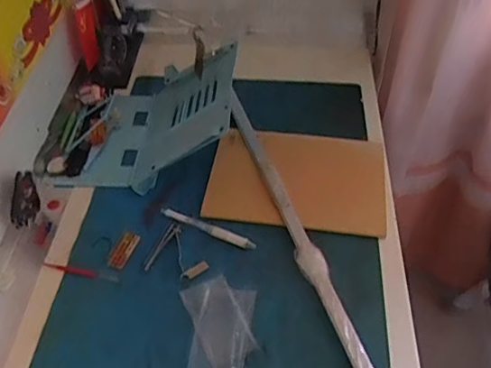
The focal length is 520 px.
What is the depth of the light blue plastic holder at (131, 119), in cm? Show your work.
Edge pixels: (51, 183), (237, 46)
True span parallel to the image plane ≈ 34.3 cm
Apparent span = √((237 − 51)² + (183 − 46)²) = 231 px
Distance = focal length × true span ÷ apparent span = 520 × 34.3 ÷ 231 = 77.2 cm
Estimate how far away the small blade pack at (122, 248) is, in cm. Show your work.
Edge pixels: (133, 232), (111, 267)
True span parallel to the image plane ≈ 5.5 cm
Apparent span = √((133 − 111)² + (267 − 232)²) = 41 px
Distance = focal length × true span ÷ apparent span = 520 × 5.5 ÷ 41 = 69.8 cm
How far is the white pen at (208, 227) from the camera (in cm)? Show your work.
Edge pixels: (161, 209), (255, 247)
True span parallel to the image plane ≈ 13.4 cm
Apparent span = √((255 − 161)² + (247 − 209)²) = 101 px
Distance = focal length × true span ÷ apparent span = 520 × 13.4 ÷ 101 = 69.0 cm
